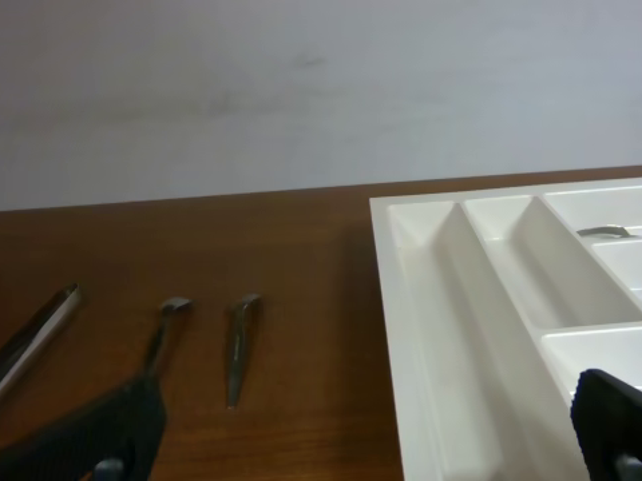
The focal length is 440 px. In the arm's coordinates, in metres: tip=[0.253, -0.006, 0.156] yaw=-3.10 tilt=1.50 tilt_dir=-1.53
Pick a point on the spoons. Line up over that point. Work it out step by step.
Spoons: pixel (240, 340)
Spot straight below the gripper: below the image
Error right in the image ≈ -0.116 m
Error up in the image ≈ 0.199 m
Image right, in the arm's axes = (cos(yaw), sin(yaw)) = (cos(-3.10), sin(-3.10)) = (-0.999, -0.042)
Image up, in the arm's axes = (-sin(yaw), cos(yaw)) = (0.042, -0.999)
Move = error right × image right + error up × image up = -0.116 × (-0.999, -0.042) + 0.199 × (0.042, -0.999) = (0.124, -0.194) m
Goal = tip + move = (0.253, -0.006) + (0.124, -0.194) = (0.377, -0.200) m
Length of the move = √(0.124² + (-0.194)²) = 0.230 m
Lined up already (within 0.02 m)? 0.230 ≥ 0.02, so no
